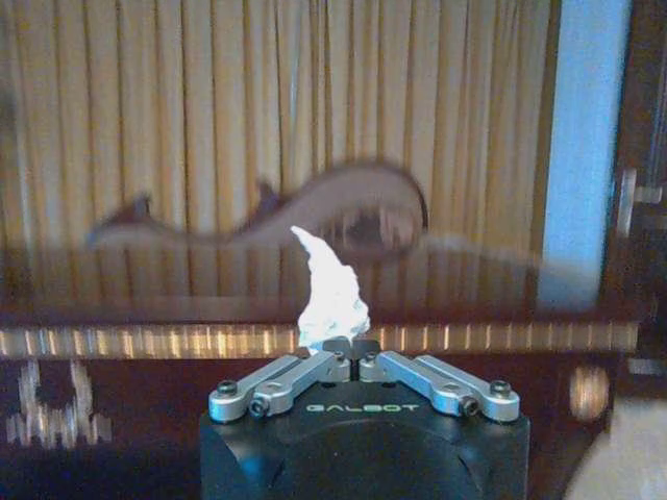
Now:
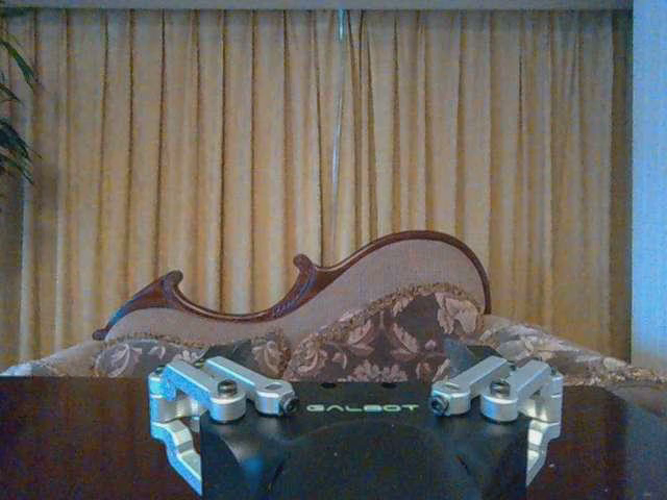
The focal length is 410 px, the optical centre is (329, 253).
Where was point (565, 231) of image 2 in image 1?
[498, 165]
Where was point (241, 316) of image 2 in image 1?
[207, 235]
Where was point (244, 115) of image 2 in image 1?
[204, 46]
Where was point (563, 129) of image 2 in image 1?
[502, 71]
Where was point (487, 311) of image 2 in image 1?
[424, 231]
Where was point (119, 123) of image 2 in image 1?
[75, 49]
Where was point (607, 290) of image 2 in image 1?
[529, 217]
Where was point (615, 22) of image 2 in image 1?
out of view
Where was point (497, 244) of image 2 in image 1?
[439, 176]
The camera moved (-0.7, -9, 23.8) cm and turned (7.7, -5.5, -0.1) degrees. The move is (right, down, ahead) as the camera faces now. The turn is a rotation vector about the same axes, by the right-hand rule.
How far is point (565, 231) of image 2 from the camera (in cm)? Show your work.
Match in image 1: (498, 165)
Lens distortion: small
Corrected for the turn = (498, 165) rotated by (-7.7, 5.5, 0.1) degrees = (542, 219)
Shift in x = 542 − 565 = -23 px
Pixels from centre = 542 − 329 = 213 px
Depth = (focal length × move right − pixels from centre × move ahead) / shift = (410 × (-0.7) − 213 × 23.8) / (-23) = (-287 − 5069.4) / (-23) = -5356.4 / (-23) = 232.9 cm
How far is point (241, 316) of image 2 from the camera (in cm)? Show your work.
Match in image 1: (207, 235)
Lens distortion: small
Corrected for the turn = (207, 235) rotated by (-7.7, 5.5, 0.1) degrees = (249, 290)
Shift in y = 290 − 316 = -26 px
Pixels from centre = 290 − 253 = 37 px
Depth = (focal length × move down − pixels from centre × move ahead) / shift = (410 × (-9) − 37 × 23.8) / (-26) = (-3690 − 880.6) / (-26) = -4570.6 / (-26) = 175.8 cm
